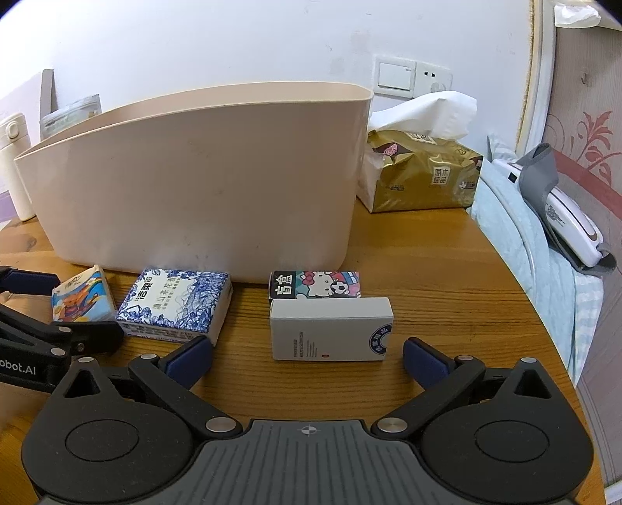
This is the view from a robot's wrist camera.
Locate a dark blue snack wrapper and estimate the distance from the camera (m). I'd need a view that shows the dark blue snack wrapper, and this one doesn't.
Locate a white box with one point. x=331, y=330
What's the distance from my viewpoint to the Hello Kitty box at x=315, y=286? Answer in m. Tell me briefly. 0.160 m.
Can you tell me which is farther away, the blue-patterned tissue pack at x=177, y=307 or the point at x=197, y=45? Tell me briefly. Probably the point at x=197, y=45.
